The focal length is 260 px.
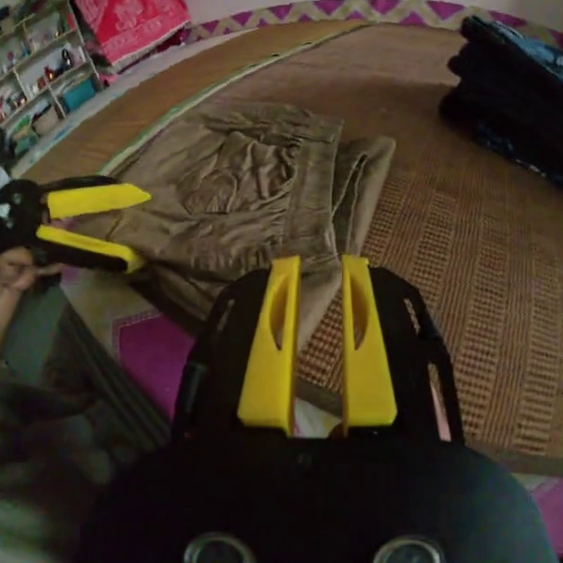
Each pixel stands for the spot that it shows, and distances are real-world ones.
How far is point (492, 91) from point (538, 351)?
0.39m

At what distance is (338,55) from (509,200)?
924 millimetres

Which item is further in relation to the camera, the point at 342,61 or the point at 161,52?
the point at 161,52

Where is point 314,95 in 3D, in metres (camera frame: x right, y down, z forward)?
(0.072, -0.483, 0.576)

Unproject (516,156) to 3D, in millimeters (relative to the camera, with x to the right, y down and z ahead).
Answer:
(391, -206, 294)

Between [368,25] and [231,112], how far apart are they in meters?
1.58

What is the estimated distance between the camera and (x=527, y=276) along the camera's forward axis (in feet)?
0.72

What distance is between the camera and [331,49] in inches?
33.48

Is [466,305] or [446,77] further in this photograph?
[446,77]

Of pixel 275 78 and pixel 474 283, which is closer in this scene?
pixel 474 283

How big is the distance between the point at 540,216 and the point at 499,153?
154mm

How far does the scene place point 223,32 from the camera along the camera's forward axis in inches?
76.17

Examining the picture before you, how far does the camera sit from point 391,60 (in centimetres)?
67.6

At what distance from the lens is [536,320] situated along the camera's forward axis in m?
0.19

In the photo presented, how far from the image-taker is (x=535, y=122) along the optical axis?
0.23m

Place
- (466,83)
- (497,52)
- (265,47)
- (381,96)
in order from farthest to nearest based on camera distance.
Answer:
(265,47)
(381,96)
(466,83)
(497,52)

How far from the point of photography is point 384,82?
0.56 m

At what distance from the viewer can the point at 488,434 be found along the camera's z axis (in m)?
0.16

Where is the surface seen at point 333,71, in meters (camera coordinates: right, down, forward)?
(0.145, -0.672, 0.668)

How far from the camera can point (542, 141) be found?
0.24 metres

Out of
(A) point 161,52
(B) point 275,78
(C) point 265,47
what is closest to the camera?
(B) point 275,78

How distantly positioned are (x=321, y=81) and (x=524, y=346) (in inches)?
31.82

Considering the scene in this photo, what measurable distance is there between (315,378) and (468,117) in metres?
0.49
